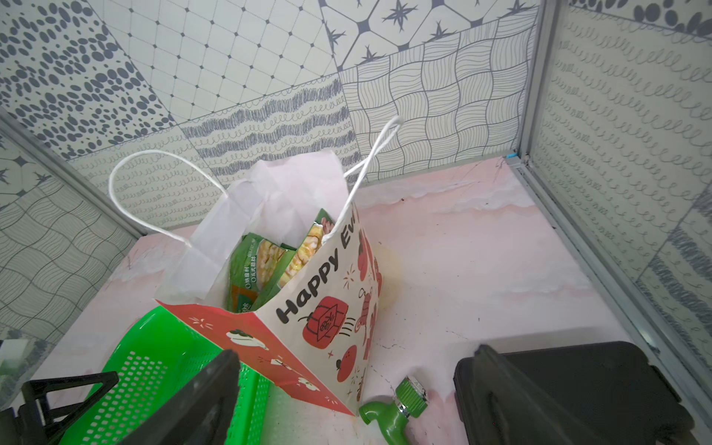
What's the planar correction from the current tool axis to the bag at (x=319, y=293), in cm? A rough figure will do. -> Left by 3 centimetres / down by 8 centimetres.
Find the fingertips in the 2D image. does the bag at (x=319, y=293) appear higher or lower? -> Higher.
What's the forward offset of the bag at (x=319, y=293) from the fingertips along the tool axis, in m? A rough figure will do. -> 0.12 metres.
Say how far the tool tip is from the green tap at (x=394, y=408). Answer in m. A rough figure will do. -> 0.28 metres.
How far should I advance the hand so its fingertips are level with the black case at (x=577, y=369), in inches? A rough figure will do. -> 4 inches.
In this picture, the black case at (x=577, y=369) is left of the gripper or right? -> Right.
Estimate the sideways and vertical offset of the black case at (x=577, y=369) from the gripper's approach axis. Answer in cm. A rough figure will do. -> Right by 23 centimetres / down by 16 centimetres.
